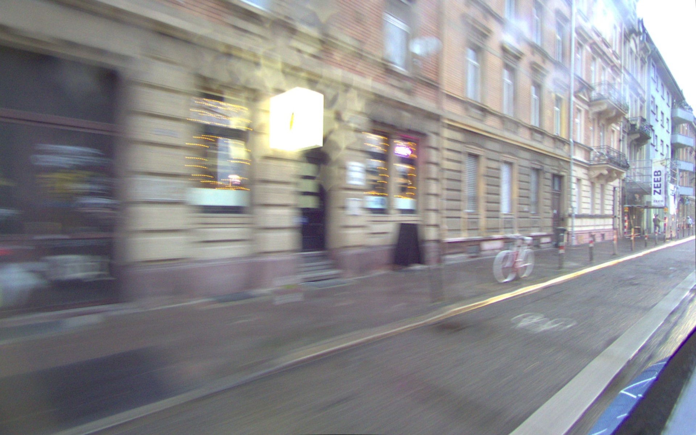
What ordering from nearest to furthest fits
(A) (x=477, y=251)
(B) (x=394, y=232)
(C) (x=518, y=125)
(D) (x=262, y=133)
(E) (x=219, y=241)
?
(E) (x=219, y=241), (D) (x=262, y=133), (B) (x=394, y=232), (A) (x=477, y=251), (C) (x=518, y=125)

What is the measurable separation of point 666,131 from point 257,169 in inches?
1749

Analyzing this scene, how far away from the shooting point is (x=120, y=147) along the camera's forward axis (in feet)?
18.4

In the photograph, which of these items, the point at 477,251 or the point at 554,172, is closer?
the point at 477,251

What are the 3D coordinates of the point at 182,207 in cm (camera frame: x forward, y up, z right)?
(583, 9, -261)

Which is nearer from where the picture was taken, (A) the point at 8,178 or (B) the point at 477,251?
(A) the point at 8,178

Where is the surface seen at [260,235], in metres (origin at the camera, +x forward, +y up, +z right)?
(6.88, -0.40, -1.60)

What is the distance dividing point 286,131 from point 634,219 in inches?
1199

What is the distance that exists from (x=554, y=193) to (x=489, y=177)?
641 cm

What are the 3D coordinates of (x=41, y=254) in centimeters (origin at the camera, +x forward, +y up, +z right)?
(499, -55, -419)

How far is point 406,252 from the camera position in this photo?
8985 millimetres

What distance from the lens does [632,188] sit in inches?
978

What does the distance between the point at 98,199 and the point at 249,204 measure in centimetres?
243

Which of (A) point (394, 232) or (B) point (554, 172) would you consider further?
(B) point (554, 172)

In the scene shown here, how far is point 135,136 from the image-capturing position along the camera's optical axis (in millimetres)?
5524

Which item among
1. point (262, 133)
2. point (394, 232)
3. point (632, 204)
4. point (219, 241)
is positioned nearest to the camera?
point (219, 241)

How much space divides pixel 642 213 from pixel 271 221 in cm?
3480

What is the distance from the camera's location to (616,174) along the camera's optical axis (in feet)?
67.3

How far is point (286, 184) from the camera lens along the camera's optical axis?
7185 mm

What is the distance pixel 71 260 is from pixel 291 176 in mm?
3772

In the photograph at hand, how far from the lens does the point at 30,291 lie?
16.1 ft

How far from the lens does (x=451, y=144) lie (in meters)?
10.9

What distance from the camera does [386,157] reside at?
9580 millimetres
